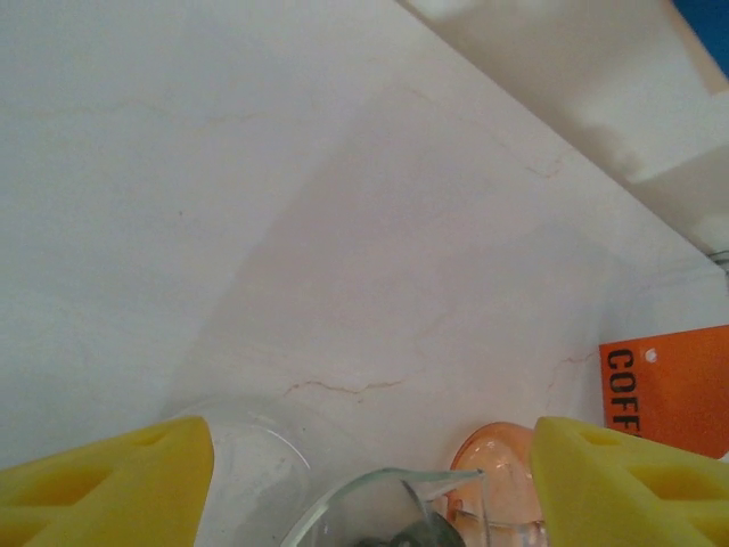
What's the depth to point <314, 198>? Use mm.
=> About 252 millimetres from the camera.
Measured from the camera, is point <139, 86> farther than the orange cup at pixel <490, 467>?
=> nope
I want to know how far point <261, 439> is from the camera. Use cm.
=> It's roughly 20.4 centimetres from the lens.
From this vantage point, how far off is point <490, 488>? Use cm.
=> 28.0 centimetres or so.
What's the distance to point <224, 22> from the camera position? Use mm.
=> Estimated at 241 millimetres.
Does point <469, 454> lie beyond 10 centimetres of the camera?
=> yep
